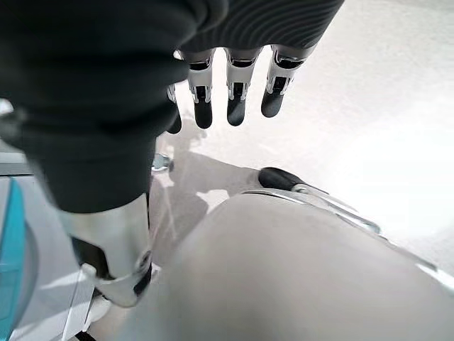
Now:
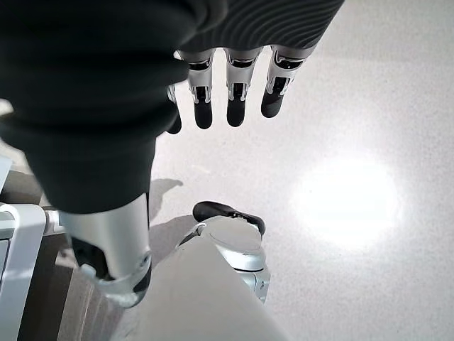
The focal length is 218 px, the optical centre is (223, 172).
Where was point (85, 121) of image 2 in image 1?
on the gripper
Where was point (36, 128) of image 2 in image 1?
on the gripper
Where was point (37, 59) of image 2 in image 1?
on the gripper
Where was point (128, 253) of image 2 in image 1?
on the gripper
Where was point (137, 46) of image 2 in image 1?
on the gripper
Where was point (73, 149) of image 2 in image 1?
on the gripper
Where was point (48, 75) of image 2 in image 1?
on the gripper
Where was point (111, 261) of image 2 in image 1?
on the gripper
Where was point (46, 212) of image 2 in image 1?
hidden
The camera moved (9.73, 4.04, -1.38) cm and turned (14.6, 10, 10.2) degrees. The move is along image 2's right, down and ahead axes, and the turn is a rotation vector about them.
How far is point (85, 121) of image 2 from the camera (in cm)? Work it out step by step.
In image 1: it moves with the camera, so can't triangulate
Estimated depth ≈ 4.8 cm
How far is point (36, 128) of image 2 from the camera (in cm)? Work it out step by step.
In image 1: it moves with the camera, so can't triangulate
Estimated depth ≈ 4.7 cm
